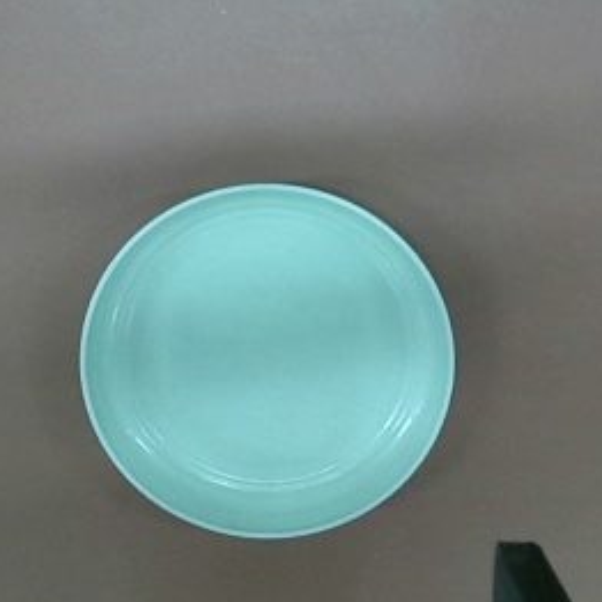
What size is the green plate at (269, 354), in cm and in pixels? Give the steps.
Physical size ≈ 19.9 cm
Opposite edges: (81, 360), (453, 360)
Apparent size = 453 - 81 = 372 px
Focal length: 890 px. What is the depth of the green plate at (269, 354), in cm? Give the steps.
Distance from the camera = focal length · physical size / apparent size = 890 · 19.9 / 372 = 47.6 cm
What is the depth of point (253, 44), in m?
0.467
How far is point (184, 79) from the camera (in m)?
0.470
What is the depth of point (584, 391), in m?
0.503
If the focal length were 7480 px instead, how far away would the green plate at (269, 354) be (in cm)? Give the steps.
Distance from the camera = focal length · physical size / apparent size = 7480 · 19.9 / 372 = 400.1 cm
